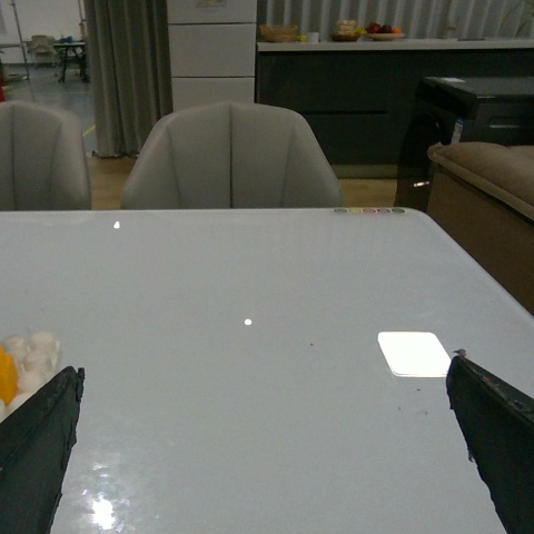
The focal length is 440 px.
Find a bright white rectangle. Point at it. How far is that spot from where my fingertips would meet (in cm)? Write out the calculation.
Where the fingertips would meet: at (244, 371), depth ≈ 10.0 cm
Bright white rectangle: at (413, 353), depth ≈ 50.7 cm
Forward = object depth - fingertip depth = 50.7 - 10.0 = 40.7 cm
Right of the fingertips ≈ 22.6 cm
Down from the fingertips ≈ 7.1 cm
Distance = √(forward² + right² + down²) = √(40.7² + 22.6² + 7.1²) = 47.1 cm
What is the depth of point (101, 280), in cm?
65.7
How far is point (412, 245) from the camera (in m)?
0.755
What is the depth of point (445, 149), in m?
1.630
